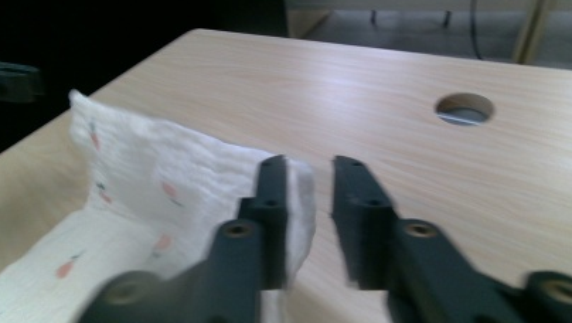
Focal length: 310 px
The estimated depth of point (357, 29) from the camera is 1.861 m.
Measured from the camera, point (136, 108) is 0.462 m away.
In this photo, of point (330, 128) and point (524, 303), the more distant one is point (330, 128).
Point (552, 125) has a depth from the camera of 0.254 m.
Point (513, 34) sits 1.391 m from the camera.
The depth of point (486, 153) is 0.251 m.
